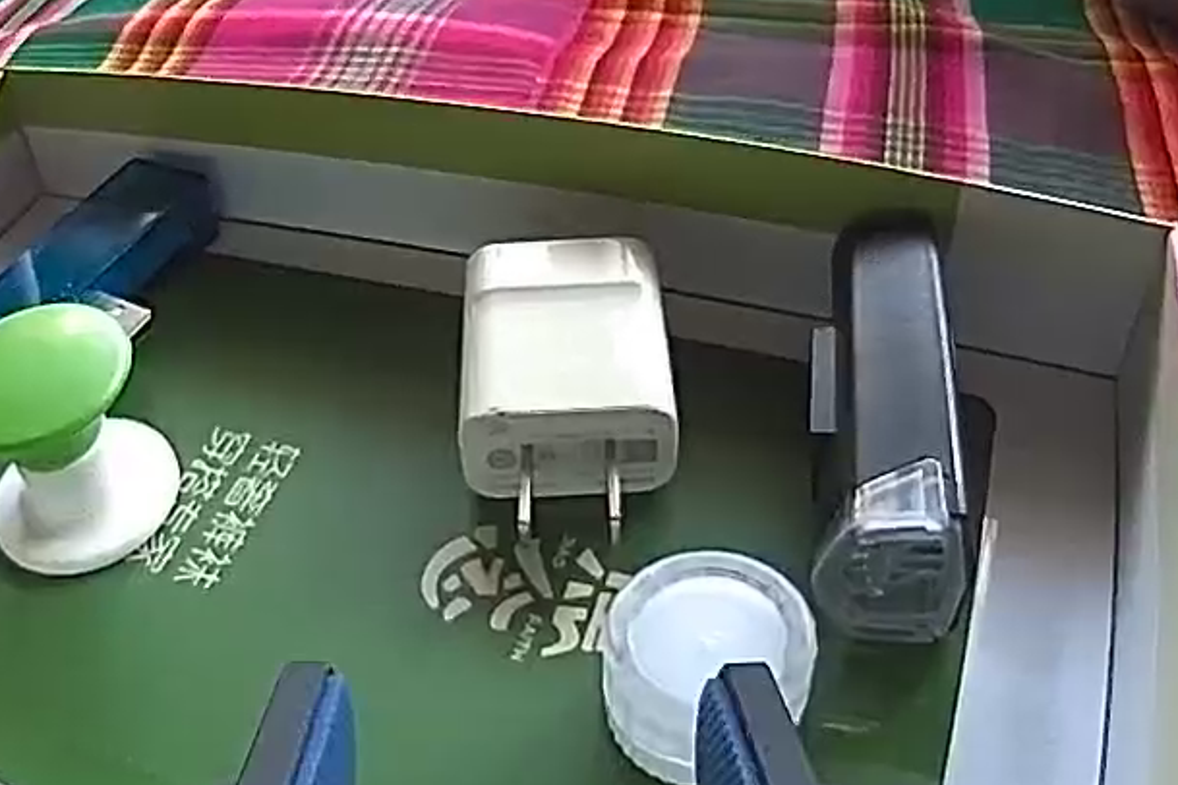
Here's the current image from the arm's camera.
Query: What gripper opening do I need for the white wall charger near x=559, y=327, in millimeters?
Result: 32 mm, roughly.
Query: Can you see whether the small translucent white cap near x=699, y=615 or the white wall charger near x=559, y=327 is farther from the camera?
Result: The white wall charger lies farther out.
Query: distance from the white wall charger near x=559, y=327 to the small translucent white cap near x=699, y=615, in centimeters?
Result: I get 5.6 cm.
